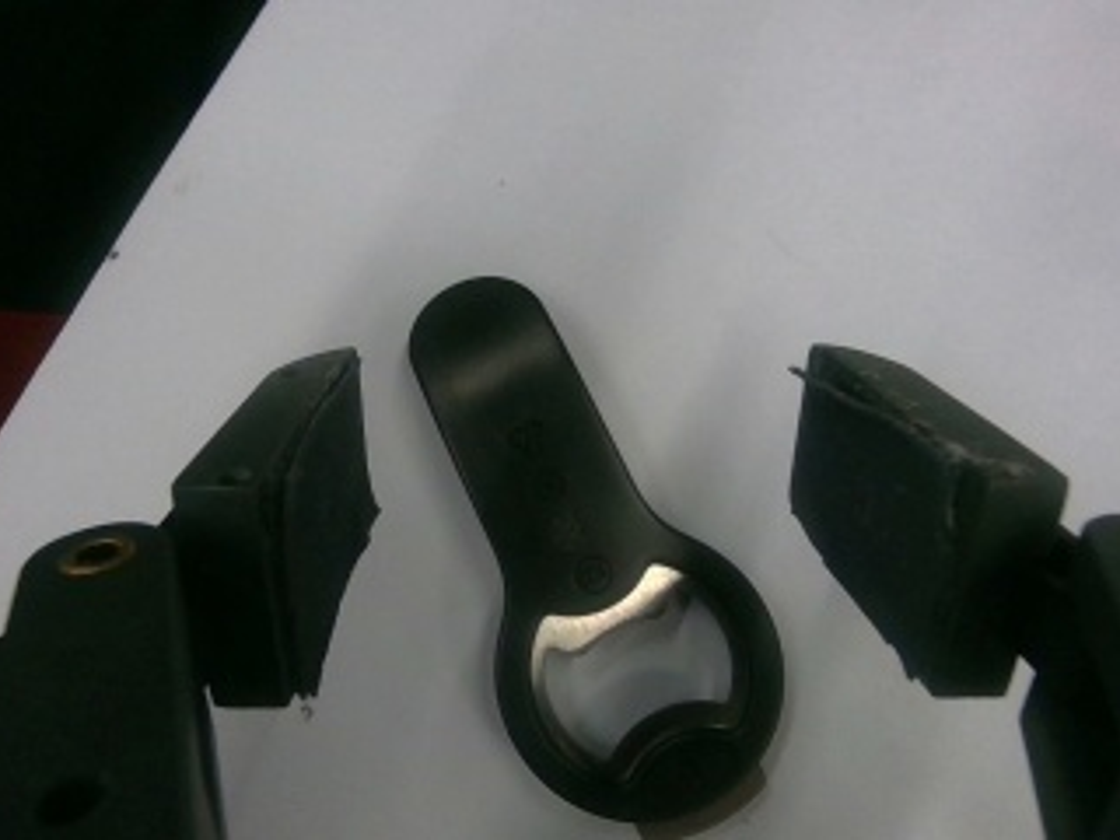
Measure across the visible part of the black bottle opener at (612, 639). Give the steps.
Actual span ~ 8.4 cm
Edge pixels: (417, 377), (727, 792)
Span in pixels = sqrt((727 - 417)**2 + (792 - 377)**2) = 518 px
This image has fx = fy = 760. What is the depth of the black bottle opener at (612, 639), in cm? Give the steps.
Depth = focal length * actual span / span in pixels = 760 * 8.4 / 518 = 12.3 cm
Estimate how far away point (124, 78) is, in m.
0.20
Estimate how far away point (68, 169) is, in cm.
18.6
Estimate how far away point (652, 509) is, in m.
0.14
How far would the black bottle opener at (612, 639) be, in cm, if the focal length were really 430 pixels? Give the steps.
Depth = focal length * actual span / span in pixels = 430 * 8.4 / 518 = 7.0 cm
